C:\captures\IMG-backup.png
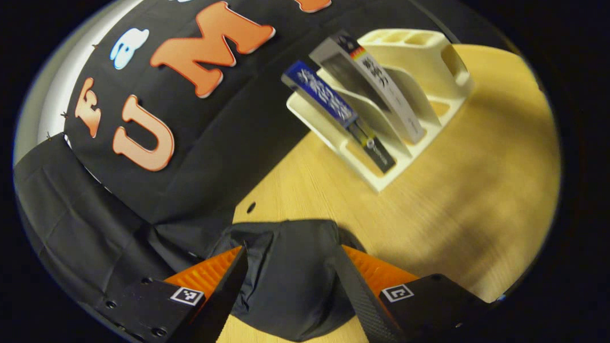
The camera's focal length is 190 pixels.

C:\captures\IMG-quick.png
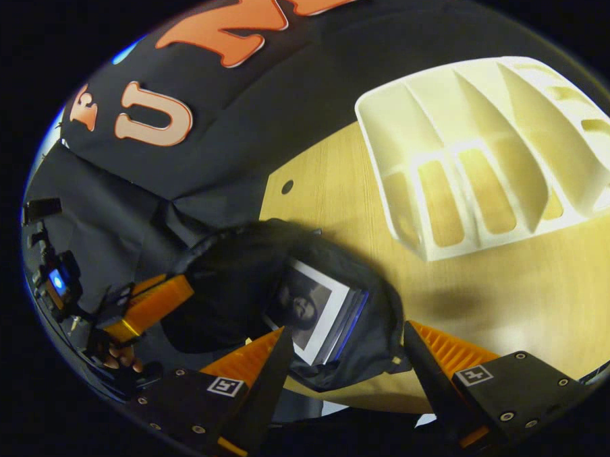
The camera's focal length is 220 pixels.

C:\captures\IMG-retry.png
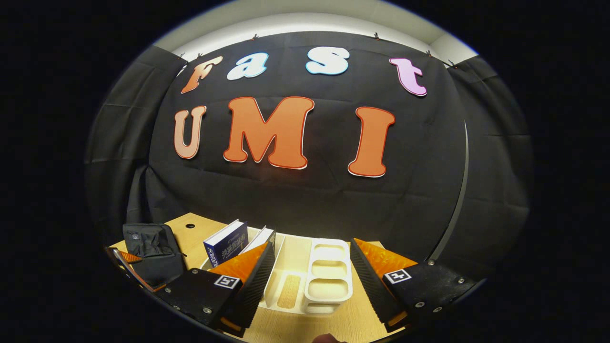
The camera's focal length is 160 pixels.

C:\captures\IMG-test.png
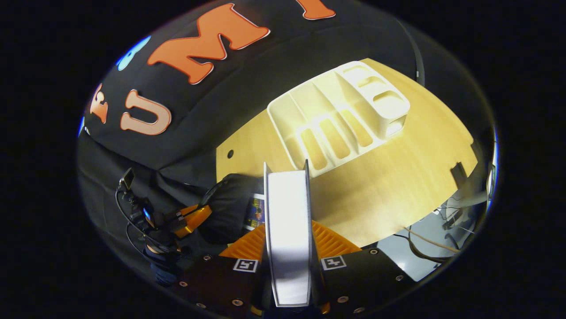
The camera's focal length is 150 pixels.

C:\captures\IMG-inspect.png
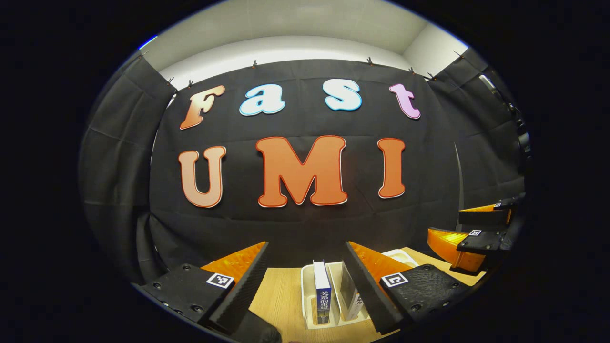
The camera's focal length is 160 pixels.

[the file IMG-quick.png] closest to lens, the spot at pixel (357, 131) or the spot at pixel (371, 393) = spot at pixel (371, 393)
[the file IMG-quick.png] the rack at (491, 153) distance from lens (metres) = 0.237
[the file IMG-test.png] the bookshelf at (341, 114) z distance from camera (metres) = 0.445
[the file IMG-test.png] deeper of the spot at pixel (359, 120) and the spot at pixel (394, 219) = spot at pixel (359, 120)
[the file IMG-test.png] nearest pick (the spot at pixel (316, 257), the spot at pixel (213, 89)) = spot at pixel (316, 257)
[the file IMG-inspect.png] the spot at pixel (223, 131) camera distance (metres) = 0.649
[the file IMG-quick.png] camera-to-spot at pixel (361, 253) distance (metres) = 0.373
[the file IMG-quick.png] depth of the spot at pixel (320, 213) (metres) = 0.503
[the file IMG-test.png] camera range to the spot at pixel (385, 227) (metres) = 0.268
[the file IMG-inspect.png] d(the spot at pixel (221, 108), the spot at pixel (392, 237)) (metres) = 1.204
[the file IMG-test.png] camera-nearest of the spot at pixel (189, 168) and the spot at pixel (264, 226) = spot at pixel (264, 226)
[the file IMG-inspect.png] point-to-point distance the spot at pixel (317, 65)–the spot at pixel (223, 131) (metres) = 0.648
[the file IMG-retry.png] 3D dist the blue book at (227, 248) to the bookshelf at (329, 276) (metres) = 0.235
